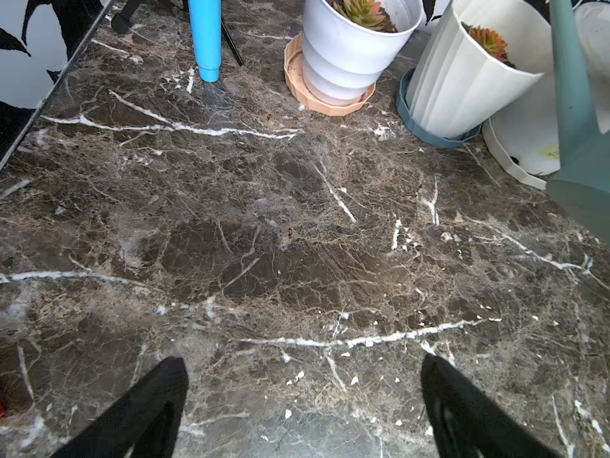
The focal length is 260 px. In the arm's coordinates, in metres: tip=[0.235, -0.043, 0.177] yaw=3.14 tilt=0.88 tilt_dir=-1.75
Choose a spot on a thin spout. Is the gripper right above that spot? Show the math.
Thin spout: pixel (577, 124)
Going straight down, the gripper lands at: (268, 349)
Gap right in the image: about 0.229 m
Gap up in the image: about 0.155 m
Image right, in the arm's axes = (cos(yaw), sin(yaw)) = (cos(3.14), sin(3.14)) = (-1.000, 0.002)
Image up, in the arm's axes = (-sin(yaw), cos(yaw)) = (-0.002, -1.000)
Move = gap right * image right + gap up * image up = 0.229 * (-1.000, 0.002) + 0.155 * (-0.002, -1.000) = (-0.229, -0.155) m
Target = tip + move = (0.235, -0.043) + (-0.229, -0.155) = (0.006, -0.198) m
Distance to move = sqrt((-0.229)^2 + (-0.155)^2) = 0.277 m
Lined up (within 0.02 m)? 0.277 >= 0.02, so no
